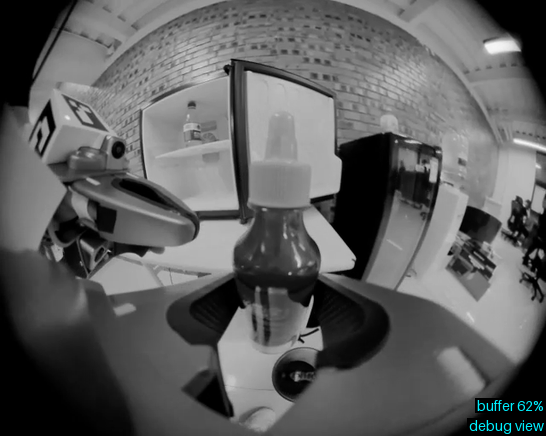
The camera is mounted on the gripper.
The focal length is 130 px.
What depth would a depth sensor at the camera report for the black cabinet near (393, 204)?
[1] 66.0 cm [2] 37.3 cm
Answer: 2
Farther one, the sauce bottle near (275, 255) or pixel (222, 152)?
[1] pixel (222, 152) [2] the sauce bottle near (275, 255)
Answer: 1
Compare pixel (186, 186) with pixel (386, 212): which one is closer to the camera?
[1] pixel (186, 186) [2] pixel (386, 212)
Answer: 2
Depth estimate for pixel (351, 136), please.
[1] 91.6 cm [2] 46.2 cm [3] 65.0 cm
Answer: 3
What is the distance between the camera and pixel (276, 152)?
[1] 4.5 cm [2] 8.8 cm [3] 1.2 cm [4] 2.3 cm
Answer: 1
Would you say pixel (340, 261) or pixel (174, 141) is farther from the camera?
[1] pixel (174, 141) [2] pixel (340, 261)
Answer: 1
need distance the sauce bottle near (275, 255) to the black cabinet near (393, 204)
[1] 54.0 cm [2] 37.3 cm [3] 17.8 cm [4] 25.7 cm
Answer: 1
